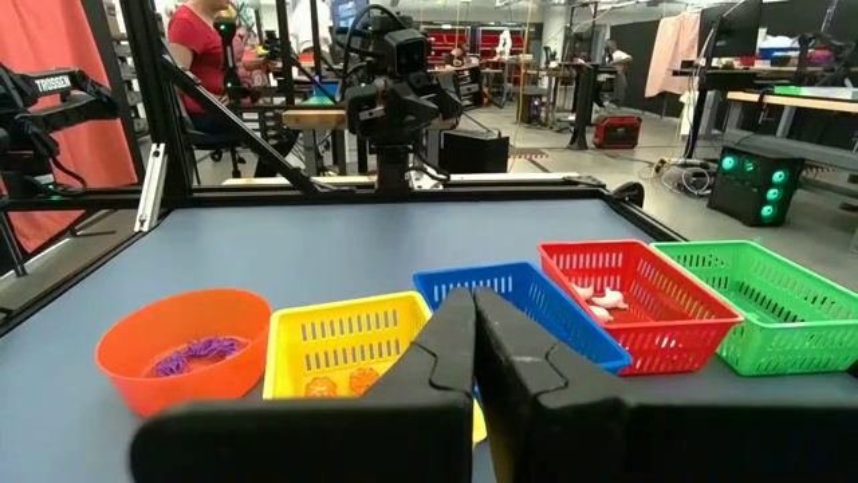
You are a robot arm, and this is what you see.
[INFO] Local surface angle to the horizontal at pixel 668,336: 78 degrees
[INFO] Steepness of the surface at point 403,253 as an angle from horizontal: 0 degrees
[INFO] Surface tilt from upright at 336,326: 11 degrees
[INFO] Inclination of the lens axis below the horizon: 23 degrees
